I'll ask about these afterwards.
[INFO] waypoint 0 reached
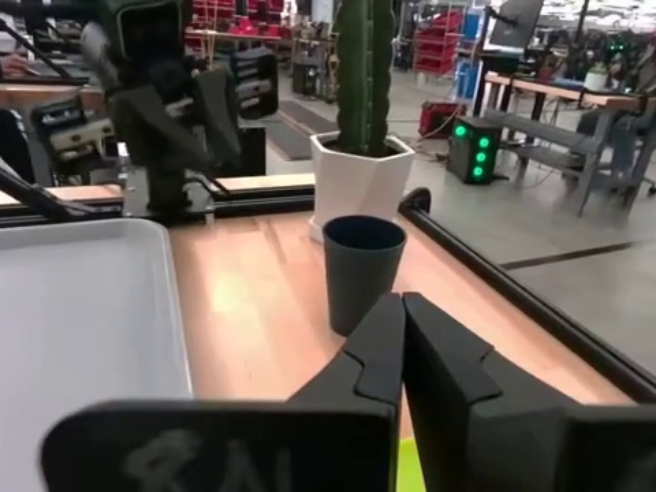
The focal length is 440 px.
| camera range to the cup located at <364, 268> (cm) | 40.7 |
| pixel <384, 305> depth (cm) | 10.3 |
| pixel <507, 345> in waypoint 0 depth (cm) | 46.2 |
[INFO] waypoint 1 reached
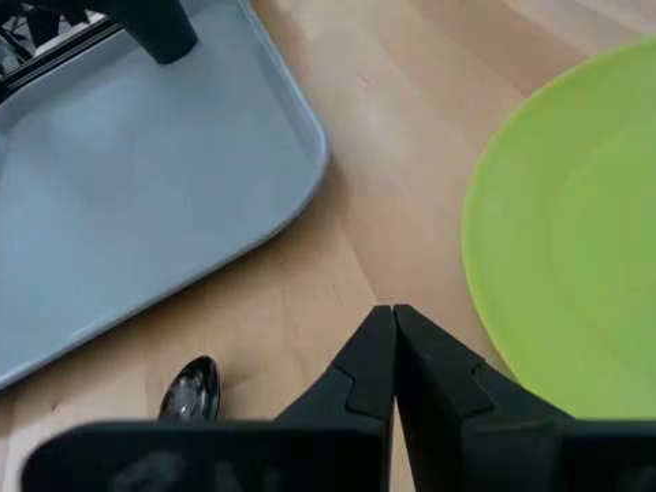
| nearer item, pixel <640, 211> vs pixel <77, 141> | pixel <640, 211> |
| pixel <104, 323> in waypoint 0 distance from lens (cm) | 45.6 |
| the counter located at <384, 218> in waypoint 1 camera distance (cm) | 26.2 |
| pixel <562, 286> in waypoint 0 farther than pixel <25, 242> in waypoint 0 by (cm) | 182.0 |
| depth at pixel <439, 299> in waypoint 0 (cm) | 53.4 |
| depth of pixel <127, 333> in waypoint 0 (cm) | 44.2 |
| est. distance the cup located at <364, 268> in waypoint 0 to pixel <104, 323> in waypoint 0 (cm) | 26.7 |
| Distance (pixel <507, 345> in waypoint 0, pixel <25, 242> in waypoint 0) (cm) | 60.0 |
